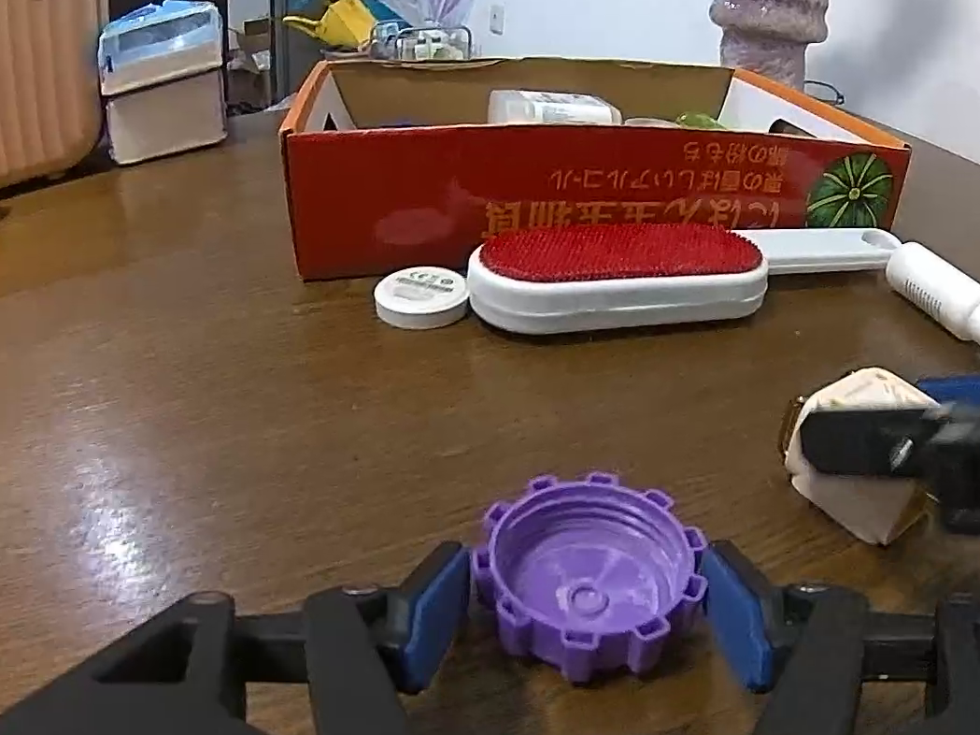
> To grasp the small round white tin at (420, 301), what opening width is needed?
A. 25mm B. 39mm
B
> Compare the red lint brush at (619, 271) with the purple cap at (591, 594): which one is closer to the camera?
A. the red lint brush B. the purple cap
B
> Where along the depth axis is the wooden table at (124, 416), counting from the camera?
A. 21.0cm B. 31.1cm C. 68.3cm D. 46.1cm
A
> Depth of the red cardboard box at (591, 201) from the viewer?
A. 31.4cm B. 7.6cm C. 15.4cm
A
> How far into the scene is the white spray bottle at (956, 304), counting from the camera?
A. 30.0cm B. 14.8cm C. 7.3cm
A
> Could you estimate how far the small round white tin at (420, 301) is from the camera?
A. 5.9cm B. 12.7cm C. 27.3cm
C
